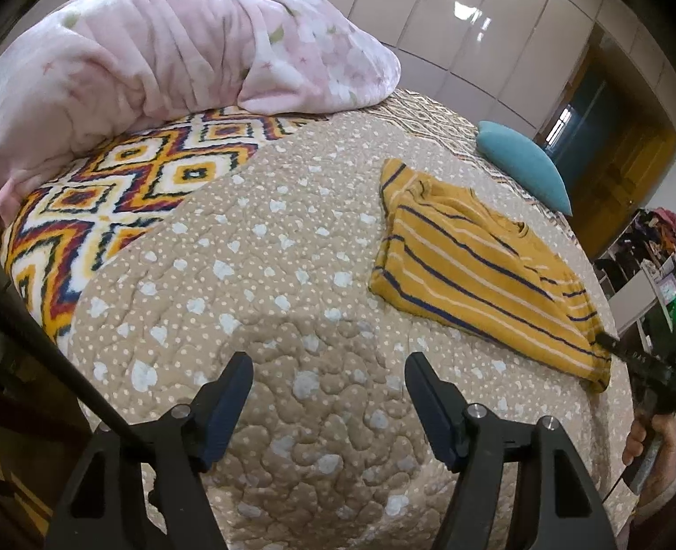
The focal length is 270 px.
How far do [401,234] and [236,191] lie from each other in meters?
0.164

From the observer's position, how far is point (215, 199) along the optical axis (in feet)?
0.753

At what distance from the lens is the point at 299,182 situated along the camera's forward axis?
0.288 metres

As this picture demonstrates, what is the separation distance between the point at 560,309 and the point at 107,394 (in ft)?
1.383

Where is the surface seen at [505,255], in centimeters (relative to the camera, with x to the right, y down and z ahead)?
(18.1, -2.2, 25.5)

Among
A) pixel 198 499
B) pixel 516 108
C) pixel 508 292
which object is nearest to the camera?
pixel 198 499

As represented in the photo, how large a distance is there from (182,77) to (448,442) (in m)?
0.476

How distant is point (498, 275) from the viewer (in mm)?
253

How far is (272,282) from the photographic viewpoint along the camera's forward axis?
0.192 meters

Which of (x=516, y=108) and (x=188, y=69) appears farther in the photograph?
(x=516, y=108)

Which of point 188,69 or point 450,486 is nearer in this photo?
point 450,486

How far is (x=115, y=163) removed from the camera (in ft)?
0.767

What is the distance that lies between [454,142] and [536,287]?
0.656 meters

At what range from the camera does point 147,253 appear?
0.164 meters

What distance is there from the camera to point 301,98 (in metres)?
0.395

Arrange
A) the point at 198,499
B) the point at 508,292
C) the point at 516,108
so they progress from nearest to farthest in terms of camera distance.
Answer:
the point at 198,499
the point at 508,292
the point at 516,108

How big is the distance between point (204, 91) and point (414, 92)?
1.183m

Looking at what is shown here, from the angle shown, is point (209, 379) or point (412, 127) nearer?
point (209, 379)

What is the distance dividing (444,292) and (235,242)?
0.617 feet

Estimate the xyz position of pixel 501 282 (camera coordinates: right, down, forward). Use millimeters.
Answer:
(175, 6, 253)

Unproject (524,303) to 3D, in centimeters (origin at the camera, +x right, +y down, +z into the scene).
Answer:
(20.5, 3.0, 24.8)

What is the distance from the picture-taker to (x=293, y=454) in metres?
0.123

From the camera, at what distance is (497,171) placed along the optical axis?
688mm
